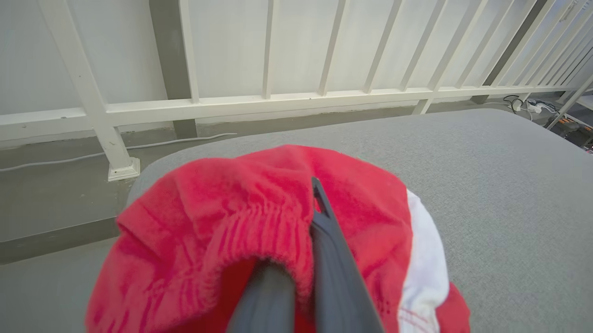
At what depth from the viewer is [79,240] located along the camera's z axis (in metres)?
0.48

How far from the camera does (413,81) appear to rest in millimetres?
1011

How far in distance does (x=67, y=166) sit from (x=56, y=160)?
40 millimetres

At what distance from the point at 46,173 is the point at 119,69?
34.3cm

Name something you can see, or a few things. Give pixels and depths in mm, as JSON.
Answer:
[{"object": "white railing", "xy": [278, 101], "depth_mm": 672}]

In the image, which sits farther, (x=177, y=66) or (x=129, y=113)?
(x=177, y=66)

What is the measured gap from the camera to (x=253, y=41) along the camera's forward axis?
75.2 cm

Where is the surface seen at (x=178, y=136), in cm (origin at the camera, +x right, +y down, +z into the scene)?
(-36.8, -9.3, 70.3)

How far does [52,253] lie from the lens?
1.476ft

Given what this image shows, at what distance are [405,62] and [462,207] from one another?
2.739 ft

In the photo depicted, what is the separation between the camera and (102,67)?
0.62 metres

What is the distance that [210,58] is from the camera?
2.392ft

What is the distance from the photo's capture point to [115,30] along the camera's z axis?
60.4cm

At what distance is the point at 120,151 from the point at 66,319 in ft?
1.23

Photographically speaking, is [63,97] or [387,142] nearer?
[387,142]

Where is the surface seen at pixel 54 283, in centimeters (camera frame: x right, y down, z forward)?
(-47.3, 23.1, 41.4)

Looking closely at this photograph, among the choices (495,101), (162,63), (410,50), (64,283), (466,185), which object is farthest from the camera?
(495,101)

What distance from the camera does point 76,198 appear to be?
47.7 cm
